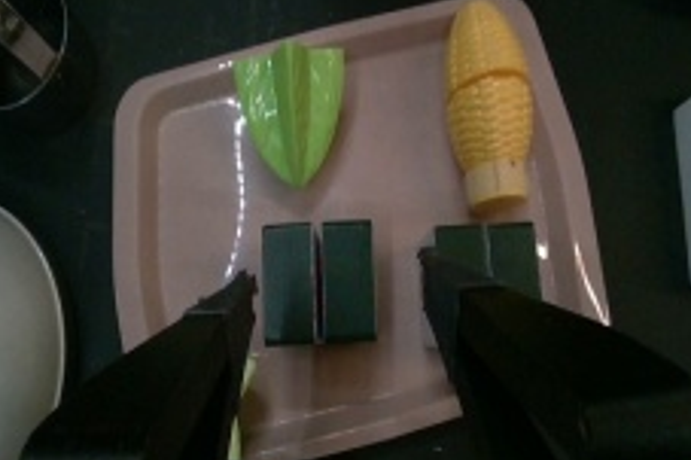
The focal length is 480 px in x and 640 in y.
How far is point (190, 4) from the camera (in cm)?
24.8
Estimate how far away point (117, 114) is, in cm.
22.8
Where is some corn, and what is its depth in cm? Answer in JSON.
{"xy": [491, 92], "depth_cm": 20.2}
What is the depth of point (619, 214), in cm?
22.6
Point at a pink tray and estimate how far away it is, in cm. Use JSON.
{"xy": [184, 138], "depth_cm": 23.5}
